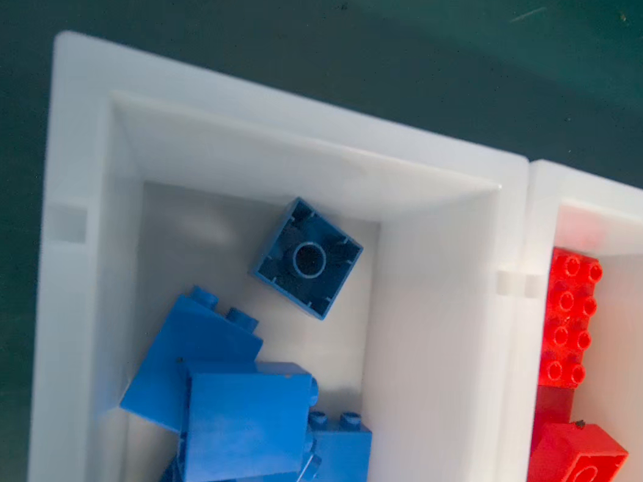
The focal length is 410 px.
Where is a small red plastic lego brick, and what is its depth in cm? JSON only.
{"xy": [575, 460], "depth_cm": 18.6}
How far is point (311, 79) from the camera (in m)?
0.174
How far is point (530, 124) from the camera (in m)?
0.214
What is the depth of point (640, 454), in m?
0.184
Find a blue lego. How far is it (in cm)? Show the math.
Pixel: (311, 255)
Endpoints: (272, 236), (345, 280)
Apparent size = sqrt((345 - 272)^2 + (280 - 236)^2) = 85 px
True size ≈ 3.2 cm
Depth = focal length * true size / apparent size = 410 * 3.2 / 85 = 15.4 cm
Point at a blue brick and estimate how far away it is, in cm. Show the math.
Pixel: (250, 404)
Endpoints: (185, 423), (306, 425)
Apparent size = sqrt((306 - 185)^2 + (425 - 423)^2) = 121 px
True size ≈ 3.8 cm
Depth = focal length * true size / apparent size = 410 * 3.8 / 121 = 12.9 cm
